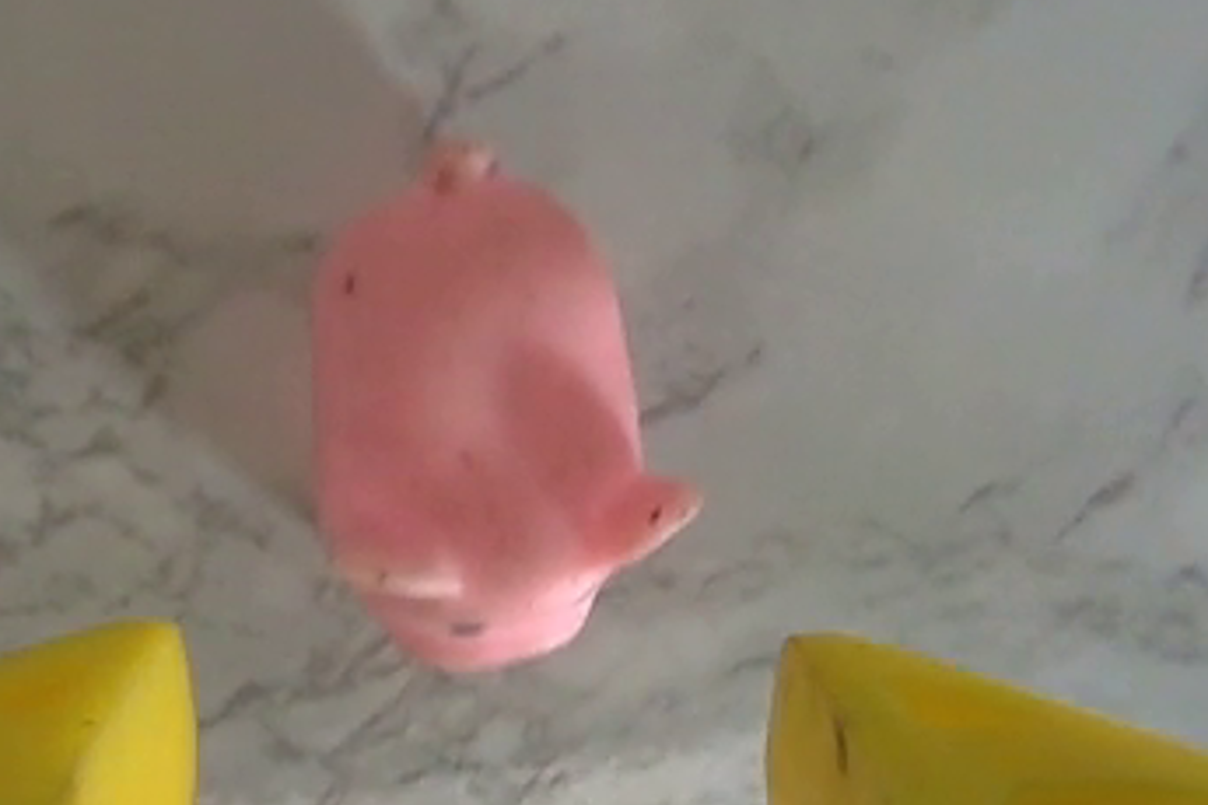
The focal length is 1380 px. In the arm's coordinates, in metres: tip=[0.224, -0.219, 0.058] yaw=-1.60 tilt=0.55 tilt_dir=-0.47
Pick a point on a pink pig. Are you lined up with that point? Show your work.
Pink pig: pixel (484, 488)
Where the gripper would land: (420, 612)
Gap right in the picture ~ 0.006 m
Gap up in the picture ~ 0.011 m
Picture right, in the arm's axes = (cos(yaw), sin(yaw)) = (cos(-1.60), sin(-1.60)) = (-0.029, -1.000)
Picture up, in the arm's axes = (-sin(yaw), cos(yaw)) = (1.000, -0.029)
Move = gap right * picture right + gap up * picture up = 0.006 * (-0.029, -1.000) + 0.011 * (1.000, -0.029) = (0.011, -0.006) m
Target = tip + move = (0.224, -0.219) + (0.011, -0.006) = (0.235, -0.225) m
Length of the move = sqrt(0.011**2 + (-0.006)**2) = 0.013 m
Lined up (within 0.02 m)? 0.013 < 0.02, so yes
